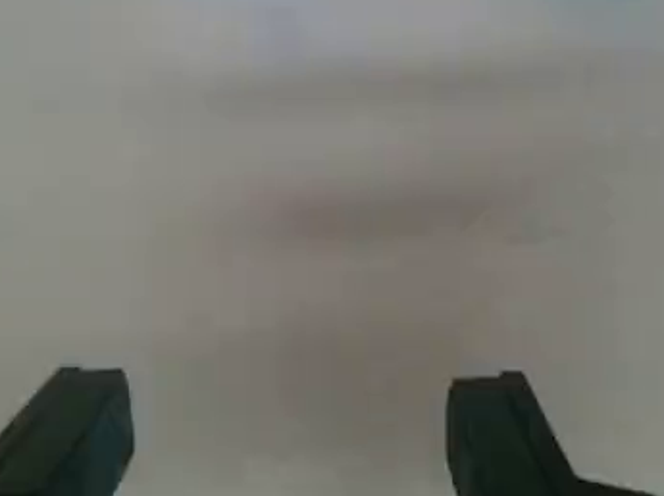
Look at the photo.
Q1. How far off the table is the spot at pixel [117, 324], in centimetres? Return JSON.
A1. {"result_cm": 0.0}

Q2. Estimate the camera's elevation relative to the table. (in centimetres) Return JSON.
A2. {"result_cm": 51.5}

